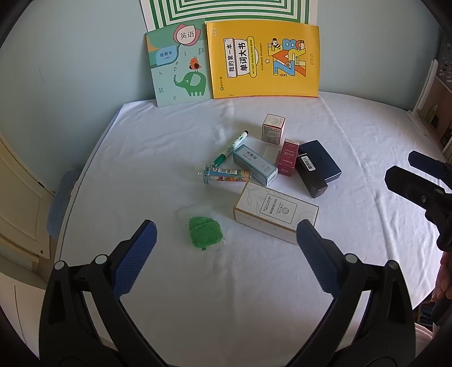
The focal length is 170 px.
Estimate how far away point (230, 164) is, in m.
0.308
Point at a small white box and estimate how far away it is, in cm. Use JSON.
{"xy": [273, 128], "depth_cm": 30.9}
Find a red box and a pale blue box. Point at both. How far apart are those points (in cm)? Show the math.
Red box: at (288, 161), depth ≈ 27.8 cm
Pale blue box: at (254, 164), depth ≈ 27.7 cm
Difference across the image ≈ 5.9 cm
Depth difference = 27.8 − 27.7 = 0.1 cm
Straight-line distance = √(difference across the image² + depth difference²) = √(5.9² + 0.1²) = 5.9 cm
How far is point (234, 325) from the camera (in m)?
0.167
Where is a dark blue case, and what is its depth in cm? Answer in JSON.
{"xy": [322, 161], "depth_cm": 27.6}
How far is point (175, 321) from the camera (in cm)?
17.5
